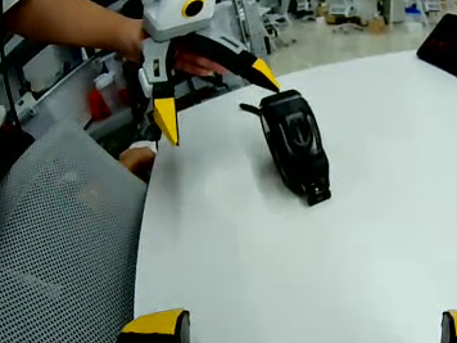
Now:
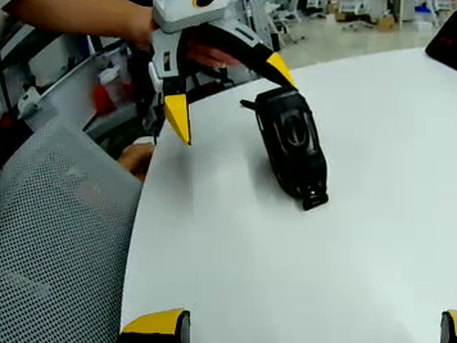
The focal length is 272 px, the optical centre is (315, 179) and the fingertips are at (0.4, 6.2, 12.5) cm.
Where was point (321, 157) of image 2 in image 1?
[323, 156]
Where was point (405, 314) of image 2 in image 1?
[402, 314]
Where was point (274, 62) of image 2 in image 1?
[260, 67]
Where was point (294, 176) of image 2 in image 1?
[299, 174]
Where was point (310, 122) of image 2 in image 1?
[312, 124]
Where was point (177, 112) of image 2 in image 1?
[167, 116]
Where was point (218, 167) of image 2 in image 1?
[222, 167]
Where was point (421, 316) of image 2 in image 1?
[418, 316]
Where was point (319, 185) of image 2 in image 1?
[323, 182]
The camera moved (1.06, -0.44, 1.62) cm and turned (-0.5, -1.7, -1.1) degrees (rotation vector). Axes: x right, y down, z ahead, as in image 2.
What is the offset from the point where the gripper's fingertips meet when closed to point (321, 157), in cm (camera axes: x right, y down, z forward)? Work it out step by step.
Same point in image 1: (323, 156)
Lens distortion: small
Corrected for the turn = (323, 156) rotated by (0.5, 1.7, 1.1) degrees = (332, 154)
Shift in x = 332 - 321 = 11 px
Pixels from centre = 332 - 315 = 17 px
Depth = (focal length * move right - pixels from centre * move ahead) / shift = (272 * 1.06 - 17 * 1.62) / 11 = (288.32 - 27.54) / 11 = 260.78 / 11 = 23.7 cm
Right of the camera = (x - centre x) * depth / focal length = (321 - 315) * 23.7 / 272 = 0.5 cm
Down from the camera = (y - centre y) * depth / focal length = (157 - 179) * 23.7 / 272 = -1.9 cm
Offset = (right, down, depth) - fingertips = (0.5, -1.9, 23.7) - (0.4, 6.2, 12.5) = (0.1, -8.1, 11.2) cm
Would closing now pinch that exact spot? no
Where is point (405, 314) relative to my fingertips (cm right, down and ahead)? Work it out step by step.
Same point in image 1: (402, 314)
Lens distortion: too large to triangulate
Depth ≈ 15.5 cm
Right of the camera ≈ 5.8 cm
Down from the camera ≈ 8.8 cm
Offset = (right, down, depth) - fingertips = (5.8, 8.8, 15.5) - (0.4, 6.2, 12.5) = (5.4, 2.6, 3.0) cm
Would closing now pinch that exact spot? no
